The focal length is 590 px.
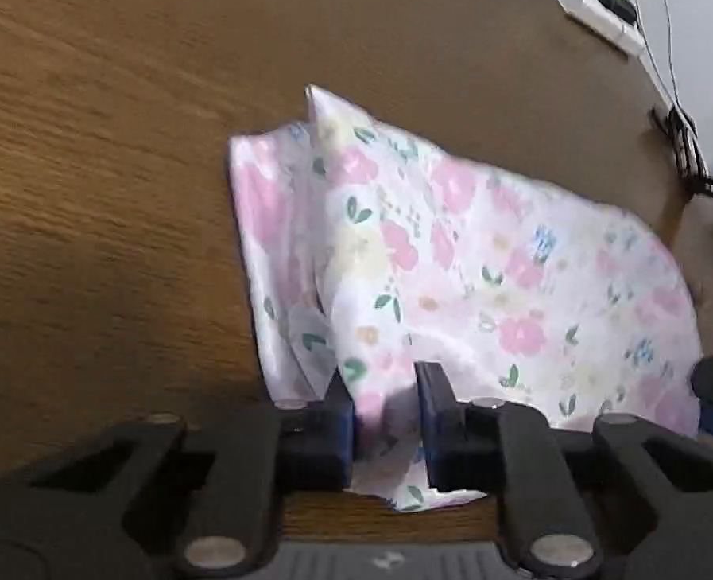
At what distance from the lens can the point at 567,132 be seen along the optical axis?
15.72 inches

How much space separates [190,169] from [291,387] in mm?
83

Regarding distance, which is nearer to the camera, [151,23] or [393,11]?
[151,23]

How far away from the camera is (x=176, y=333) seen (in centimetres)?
17.0

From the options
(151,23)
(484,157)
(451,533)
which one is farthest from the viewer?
(484,157)

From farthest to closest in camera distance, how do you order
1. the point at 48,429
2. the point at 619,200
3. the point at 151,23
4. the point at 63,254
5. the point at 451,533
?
the point at 619,200 → the point at 151,23 → the point at 451,533 → the point at 63,254 → the point at 48,429

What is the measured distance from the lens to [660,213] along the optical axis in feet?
1.437

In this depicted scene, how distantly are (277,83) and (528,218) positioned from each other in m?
0.121

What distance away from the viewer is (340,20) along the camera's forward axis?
0.985 feet

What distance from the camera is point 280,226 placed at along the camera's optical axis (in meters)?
0.196

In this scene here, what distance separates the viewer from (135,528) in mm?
68

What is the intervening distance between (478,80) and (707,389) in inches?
9.14

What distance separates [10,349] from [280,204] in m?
0.100

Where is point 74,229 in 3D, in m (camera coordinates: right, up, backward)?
(-0.085, 0.016, -0.164)

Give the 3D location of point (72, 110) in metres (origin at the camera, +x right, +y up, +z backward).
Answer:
(-0.098, 0.058, -0.180)

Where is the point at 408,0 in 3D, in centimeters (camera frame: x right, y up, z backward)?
(3.3, 19.1, -36.1)

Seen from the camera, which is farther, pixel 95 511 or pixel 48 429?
pixel 48 429

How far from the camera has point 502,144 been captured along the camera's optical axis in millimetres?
334

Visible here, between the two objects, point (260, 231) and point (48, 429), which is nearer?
point (48, 429)

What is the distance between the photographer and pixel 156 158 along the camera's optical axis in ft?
0.631

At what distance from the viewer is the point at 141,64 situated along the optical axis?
0.206m

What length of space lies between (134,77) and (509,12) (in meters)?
0.374

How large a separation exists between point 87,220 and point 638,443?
15.8 cm
